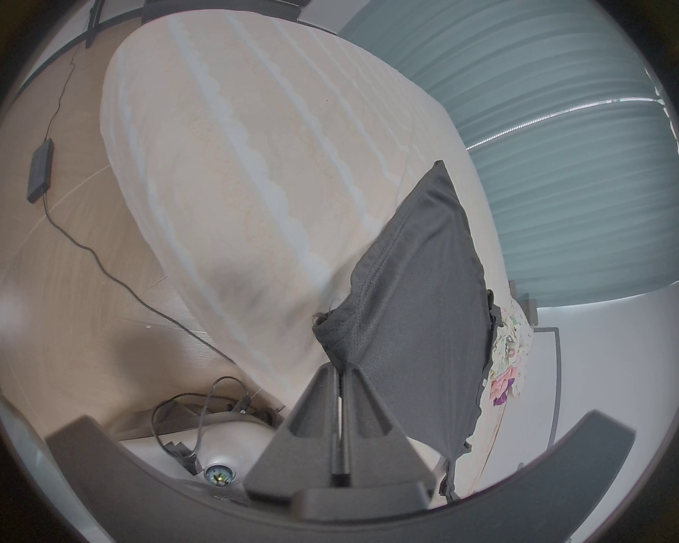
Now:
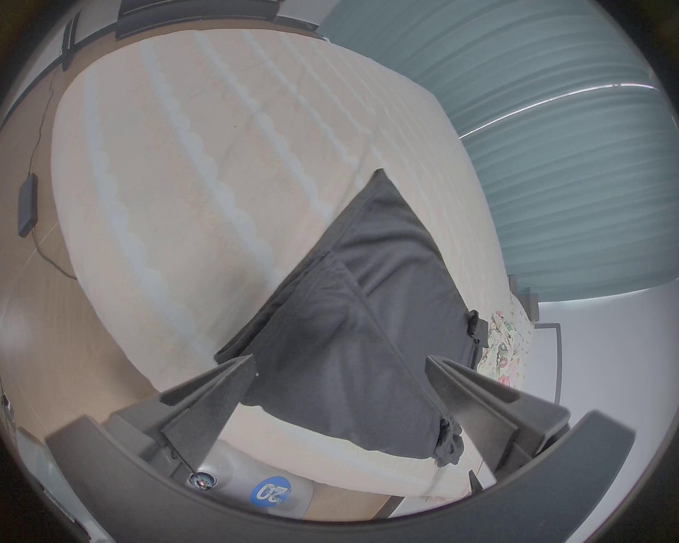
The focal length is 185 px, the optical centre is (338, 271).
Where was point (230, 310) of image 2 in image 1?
[337, 238]
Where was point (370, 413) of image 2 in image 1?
[429, 366]
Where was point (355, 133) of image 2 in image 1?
[401, 129]
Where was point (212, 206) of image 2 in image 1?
[322, 151]
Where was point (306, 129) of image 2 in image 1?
[372, 117]
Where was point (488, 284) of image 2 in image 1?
[495, 280]
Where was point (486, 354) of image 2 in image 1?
[497, 342]
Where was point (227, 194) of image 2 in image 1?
[331, 147]
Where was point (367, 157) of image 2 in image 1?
[412, 149]
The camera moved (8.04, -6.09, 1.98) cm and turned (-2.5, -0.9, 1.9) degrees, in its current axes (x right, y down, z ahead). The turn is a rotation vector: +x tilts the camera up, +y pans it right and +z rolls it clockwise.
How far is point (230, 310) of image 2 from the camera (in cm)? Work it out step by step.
In image 1: (337, 238)
Lens distortion: too large to triangulate
Depth ~ 12.3 cm
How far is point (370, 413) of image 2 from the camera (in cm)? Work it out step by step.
In image 1: (429, 366)
Lens distortion: too large to triangulate
Depth ~ 18.0 cm
